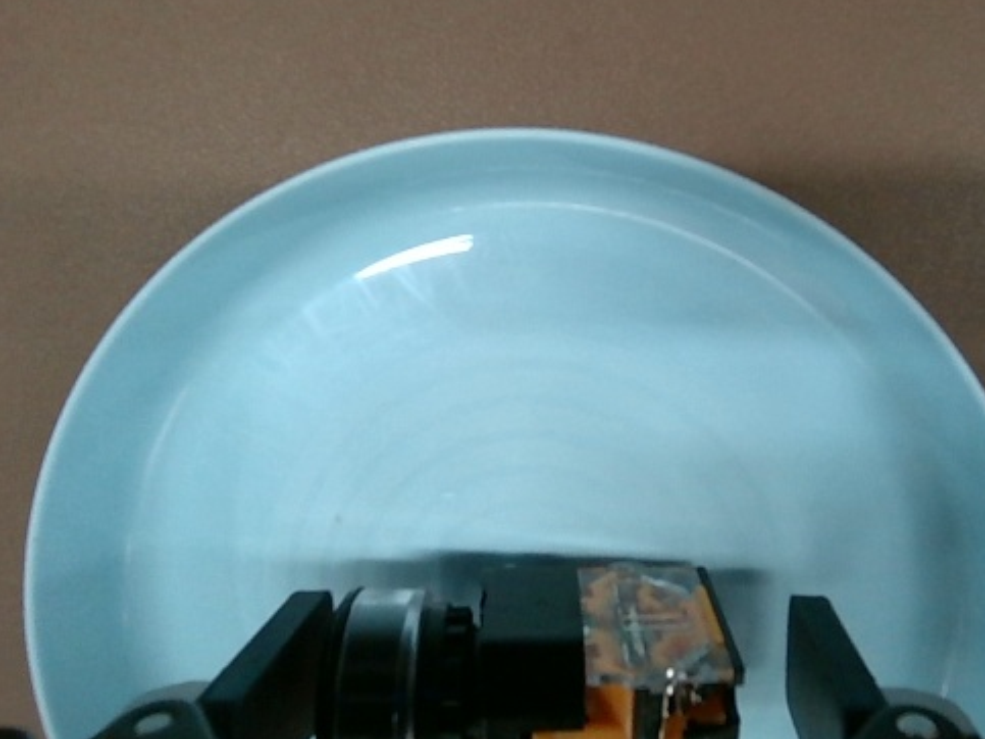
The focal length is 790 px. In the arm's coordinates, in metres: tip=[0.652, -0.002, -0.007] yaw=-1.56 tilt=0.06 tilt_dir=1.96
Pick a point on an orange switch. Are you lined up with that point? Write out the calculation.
Orange switch: pixel (604, 670)
Where the gripper would land: (560, 640)
Gap right in the image ≈ 0.011 m
Gap up in the image ≈ 0.014 m (as if seen from straight overhead; perspective puts the point's pixel below the landing spot)
Image right, in the arm's axes = (cos(yaw), sin(yaw)) = (cos(-1.56), sin(-1.56)) = (0.011, -1.000)
Image up, in the arm's axes = (-sin(yaw), cos(yaw)) = (1.000, 0.011)
Move = gap right × image right + gap up × image up = 0.011 × (0.011, -1.000) + 0.014 × (1.000, 0.011) = (0.014, -0.011) m
New position = tip + move = (0.652, -0.002) + (0.014, -0.011) = (0.666, -0.013) m
Length of the move = √(0.014² + (-0.011)²) = 0.018 m
Lined up (within 0.02 m)? 0.018 < 0.02, so yes
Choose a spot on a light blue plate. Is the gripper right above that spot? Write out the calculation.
Light blue plate: pixel (565, 150)
Where the gripper would land: (560, 640)
Gap right in the image ≈ 0.005 m
Gap up in the image ≈ 0.097 m
Image right, in the arm's axes = (cos(yaw), sin(yaw)) = (cos(-1.56), sin(-1.56)) = (0.011, -1.000)
Image up, in the arm's axes = (-sin(yaw), cos(yaw)) = (1.000, 0.011)
Move = gap right × image right + gap up × image up = 0.005 × (0.011, -1.000) + 0.097 × (1.000, 0.011) = (0.097, -0.004) m
New position = tip + move = (0.652, -0.002) + (0.097, -0.004) = (0.749, -0.006) m
Length of the move = √(0.097² + (-0.004)²) = 0.097 m
Lined up (within 0.02 m)? 0.097 ≥ 0.02, so no
